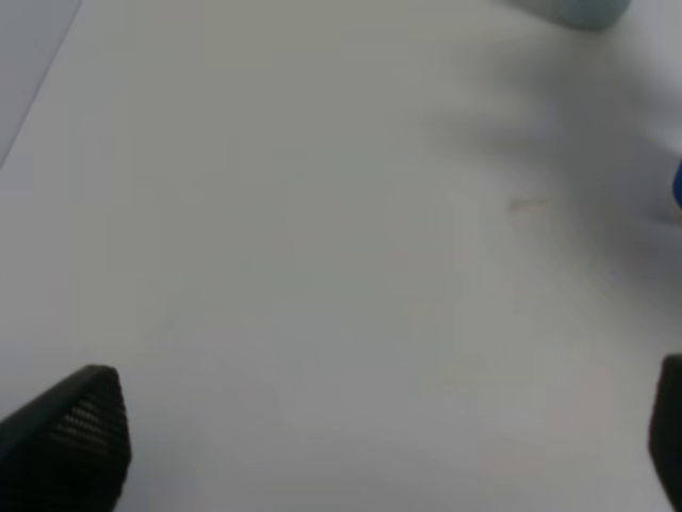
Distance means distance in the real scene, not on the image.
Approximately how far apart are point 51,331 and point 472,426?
0.782ft

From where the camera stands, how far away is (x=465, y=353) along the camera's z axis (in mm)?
359

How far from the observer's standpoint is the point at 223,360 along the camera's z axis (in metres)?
0.358

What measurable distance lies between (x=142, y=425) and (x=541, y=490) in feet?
0.659

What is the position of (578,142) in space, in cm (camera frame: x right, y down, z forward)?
(16.7, -7.7, 45.9)

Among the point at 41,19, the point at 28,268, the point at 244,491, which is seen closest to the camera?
the point at 244,491

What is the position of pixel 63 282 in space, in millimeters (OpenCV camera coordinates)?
(-166, 18, 392)

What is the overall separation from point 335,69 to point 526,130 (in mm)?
154

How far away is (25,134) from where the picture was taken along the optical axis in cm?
47.4

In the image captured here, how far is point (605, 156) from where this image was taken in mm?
450

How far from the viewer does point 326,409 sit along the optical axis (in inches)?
13.37

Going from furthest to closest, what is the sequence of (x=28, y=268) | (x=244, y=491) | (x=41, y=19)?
(x=41, y=19) > (x=28, y=268) > (x=244, y=491)

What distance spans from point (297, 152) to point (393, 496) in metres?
0.243

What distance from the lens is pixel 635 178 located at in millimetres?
437

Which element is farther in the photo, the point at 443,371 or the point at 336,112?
the point at 336,112

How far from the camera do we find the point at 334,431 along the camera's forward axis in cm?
33.2

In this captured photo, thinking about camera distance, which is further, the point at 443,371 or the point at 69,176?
the point at 69,176

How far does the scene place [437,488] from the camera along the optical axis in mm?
314

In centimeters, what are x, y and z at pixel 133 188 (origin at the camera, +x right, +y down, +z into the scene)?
(-13.9, -4.3, 43.9)

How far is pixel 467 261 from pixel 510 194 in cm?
6.5

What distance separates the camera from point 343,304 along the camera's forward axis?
37.9 cm

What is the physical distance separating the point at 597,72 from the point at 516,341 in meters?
0.256

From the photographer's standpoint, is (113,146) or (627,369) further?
(113,146)
